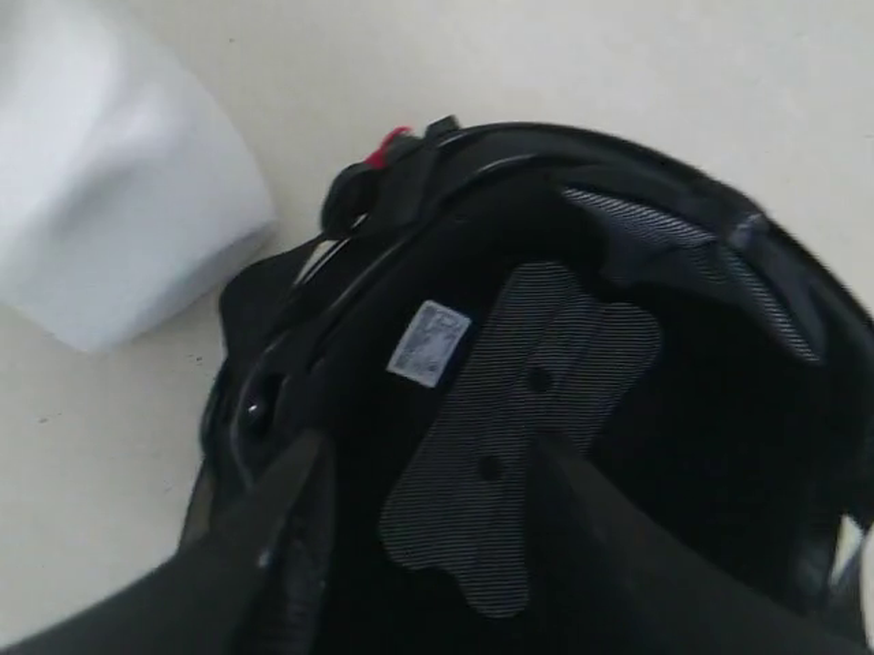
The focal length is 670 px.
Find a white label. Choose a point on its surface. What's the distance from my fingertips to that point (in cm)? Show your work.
Where the fingertips would meet: at (431, 477), depth ≈ 12.0 cm
White label: at (430, 343), depth ≈ 32.2 cm
Ahead = object depth - fingertip depth = 32.2 - 12.0 = 20.2 cm
Right of the fingertips ≈ -0.1 cm
Down from the fingertips ≈ -1.1 cm
Straight-line distance = √(ahead² + right² + down²) = √(20.2² + (-0.1)² + (-1.1)²) = 20.2 cm
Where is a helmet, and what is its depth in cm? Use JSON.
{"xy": [656, 355], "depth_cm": 30.4}
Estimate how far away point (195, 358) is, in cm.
36.2
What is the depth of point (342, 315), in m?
0.251
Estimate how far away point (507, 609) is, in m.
0.311
